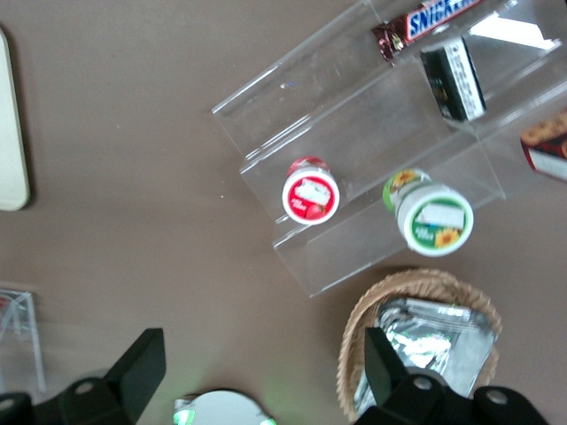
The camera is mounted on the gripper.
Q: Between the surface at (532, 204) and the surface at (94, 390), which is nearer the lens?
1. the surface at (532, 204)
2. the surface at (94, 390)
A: 2. the surface at (94, 390)
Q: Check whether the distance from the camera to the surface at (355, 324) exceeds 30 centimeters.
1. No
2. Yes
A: 2. Yes
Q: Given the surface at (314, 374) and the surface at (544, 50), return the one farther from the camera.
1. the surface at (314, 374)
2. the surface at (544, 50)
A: 1. the surface at (314, 374)
